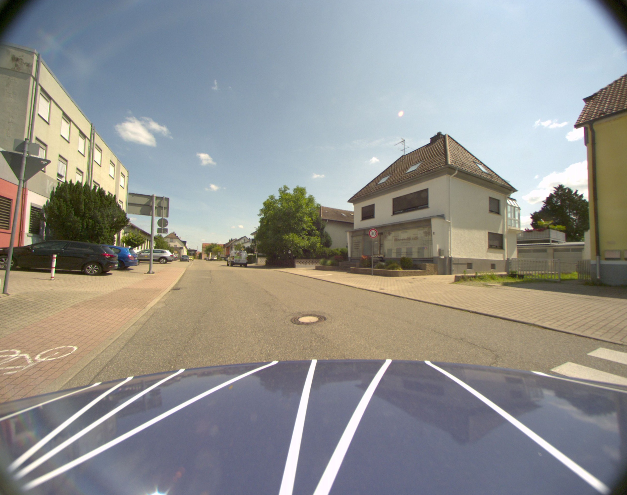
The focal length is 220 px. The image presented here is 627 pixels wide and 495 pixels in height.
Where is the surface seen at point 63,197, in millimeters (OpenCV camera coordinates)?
(-14907, -3128, 13090)

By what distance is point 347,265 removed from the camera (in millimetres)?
19061

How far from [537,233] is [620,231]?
24831 mm

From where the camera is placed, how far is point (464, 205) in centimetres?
1615

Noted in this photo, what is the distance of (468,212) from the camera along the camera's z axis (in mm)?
16377

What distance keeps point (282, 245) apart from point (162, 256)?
1369cm

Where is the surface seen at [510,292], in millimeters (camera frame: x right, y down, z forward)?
(6984, 1531, 7873)

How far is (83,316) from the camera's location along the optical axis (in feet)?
17.0

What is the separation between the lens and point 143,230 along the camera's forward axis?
34215 mm

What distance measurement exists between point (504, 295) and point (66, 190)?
897 inches

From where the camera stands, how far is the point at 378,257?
19.5 metres

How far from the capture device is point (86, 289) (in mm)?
7934

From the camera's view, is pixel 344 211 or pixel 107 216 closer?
pixel 107 216

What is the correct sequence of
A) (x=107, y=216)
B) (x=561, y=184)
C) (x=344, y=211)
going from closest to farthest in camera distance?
(x=107, y=216), (x=344, y=211), (x=561, y=184)

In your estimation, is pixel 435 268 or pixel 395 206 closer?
pixel 435 268

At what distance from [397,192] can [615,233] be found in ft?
39.5

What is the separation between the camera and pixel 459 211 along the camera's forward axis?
15.8 m

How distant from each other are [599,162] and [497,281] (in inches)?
252

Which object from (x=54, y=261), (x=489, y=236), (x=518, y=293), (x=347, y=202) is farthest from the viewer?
(x=347, y=202)

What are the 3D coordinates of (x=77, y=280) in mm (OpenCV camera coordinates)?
(-9916, 1285, 9209)

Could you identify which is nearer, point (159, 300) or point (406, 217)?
point (159, 300)

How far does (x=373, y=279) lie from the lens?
41.6ft

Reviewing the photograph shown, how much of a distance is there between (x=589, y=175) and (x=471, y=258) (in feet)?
25.5
